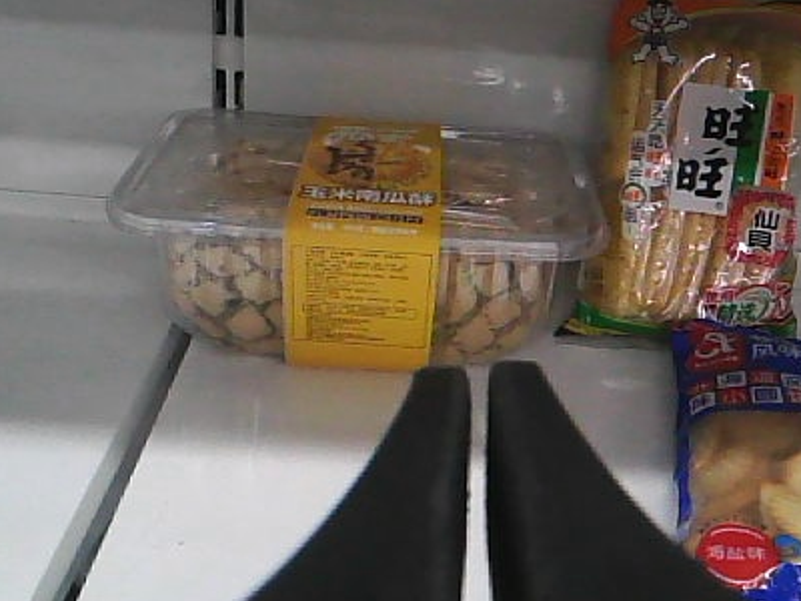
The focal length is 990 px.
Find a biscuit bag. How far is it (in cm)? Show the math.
Pixel: (709, 71)
Edges: (604, 153), (794, 181)
Span in pixels = √((794 − 604)² + (181 − 153)²) = 192 px
Actual span ≈ 10.3 cm
Depth = focal length × actual span ÷ span in pixels = 990 × 10.3 ÷ 192 = 53.1 cm
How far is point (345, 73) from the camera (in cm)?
59.1
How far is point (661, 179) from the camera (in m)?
0.541
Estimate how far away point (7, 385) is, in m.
0.480
